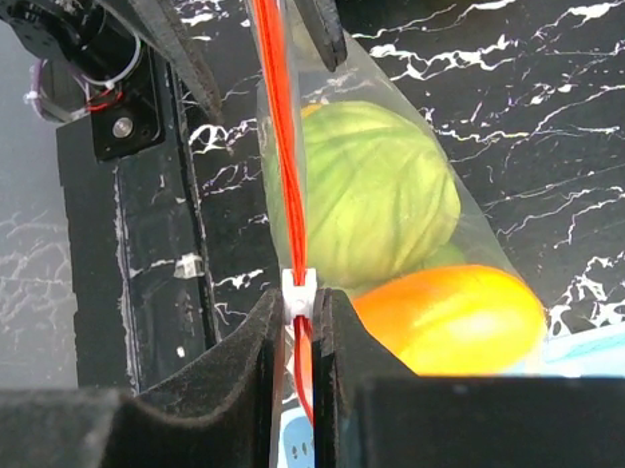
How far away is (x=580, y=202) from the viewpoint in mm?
359

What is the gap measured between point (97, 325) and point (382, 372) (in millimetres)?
414

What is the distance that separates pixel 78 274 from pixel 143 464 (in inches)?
18.46

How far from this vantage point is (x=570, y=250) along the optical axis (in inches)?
13.89

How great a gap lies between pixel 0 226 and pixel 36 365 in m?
0.15

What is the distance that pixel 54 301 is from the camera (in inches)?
18.43

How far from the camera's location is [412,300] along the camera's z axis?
0.746 feet

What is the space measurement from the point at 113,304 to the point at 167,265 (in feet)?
0.19

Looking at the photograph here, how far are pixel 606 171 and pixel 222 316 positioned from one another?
0.30 metres

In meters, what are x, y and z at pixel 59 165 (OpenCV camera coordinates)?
(-0.240, -0.065, 0.508)

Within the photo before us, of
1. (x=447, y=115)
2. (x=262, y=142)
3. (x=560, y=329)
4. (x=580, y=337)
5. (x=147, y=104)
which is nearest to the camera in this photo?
(x=580, y=337)

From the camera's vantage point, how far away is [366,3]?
454mm

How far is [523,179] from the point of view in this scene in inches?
14.76

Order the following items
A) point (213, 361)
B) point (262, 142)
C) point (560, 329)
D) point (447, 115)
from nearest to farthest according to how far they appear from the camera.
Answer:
1. point (213, 361)
2. point (560, 329)
3. point (447, 115)
4. point (262, 142)

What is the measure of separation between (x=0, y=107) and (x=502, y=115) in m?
0.50

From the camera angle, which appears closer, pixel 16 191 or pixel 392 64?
pixel 392 64

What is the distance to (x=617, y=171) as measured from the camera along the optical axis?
1.172ft

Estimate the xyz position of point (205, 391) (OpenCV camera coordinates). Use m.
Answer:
(-0.015, 0.023, 0.076)

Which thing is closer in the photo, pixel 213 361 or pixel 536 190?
pixel 213 361

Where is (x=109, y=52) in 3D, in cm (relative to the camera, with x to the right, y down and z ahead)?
(-17.7, -15.8, 46.5)

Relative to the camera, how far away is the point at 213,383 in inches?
3.14

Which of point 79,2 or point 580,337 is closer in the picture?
point 580,337

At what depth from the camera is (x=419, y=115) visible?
0.41 meters
